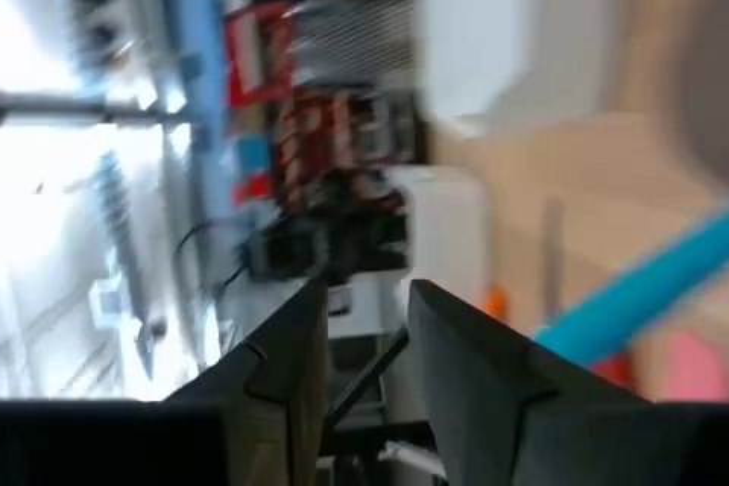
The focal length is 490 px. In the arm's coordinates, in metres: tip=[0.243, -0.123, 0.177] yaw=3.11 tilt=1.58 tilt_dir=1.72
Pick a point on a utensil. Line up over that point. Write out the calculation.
Utensil: at (681, 268)
Where the gripper would land: right of the picture
Offset right in the picture ≈ 0.008 m (as if seen from straight overhead; perspective puts the point's pixel left of the landing spot)
Offset up in the picture ≈ -0.016 m
Picture right, in the arm's axes = (cos(yaw), sin(yaw)) = (cos(3.11), sin(3.11)) = (-1.000, 0.032)
Picture up, in the arm's axes = (-sin(yaw), cos(yaw)) = (-0.032, -1.000)
Move = offset right × picture right + offset up × picture up = 0.008 × (-1.000, 0.032) + (-0.016) × (-0.032, -1.000) = (-0.007, 0.016) m
Target = tip + move = (0.243, -0.123) + (-0.007, 0.016) = (0.236, -0.107) m
Distance to move = √((-0.007)² + 0.016²) = 0.017 m
Already lined up (within 0.02 m)? 0.017 < 0.02, so yes
